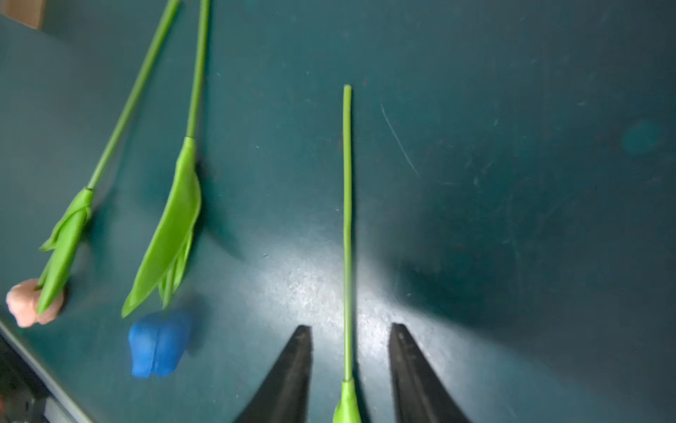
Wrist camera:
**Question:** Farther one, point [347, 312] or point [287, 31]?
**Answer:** point [287, 31]

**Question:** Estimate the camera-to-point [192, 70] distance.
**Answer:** around 19.7 cm

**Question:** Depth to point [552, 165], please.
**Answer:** around 11.5 cm

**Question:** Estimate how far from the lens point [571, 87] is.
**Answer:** around 11.3 cm

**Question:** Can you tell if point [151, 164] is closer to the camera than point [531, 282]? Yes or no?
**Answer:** no

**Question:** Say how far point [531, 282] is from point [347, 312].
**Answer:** around 9.7 cm

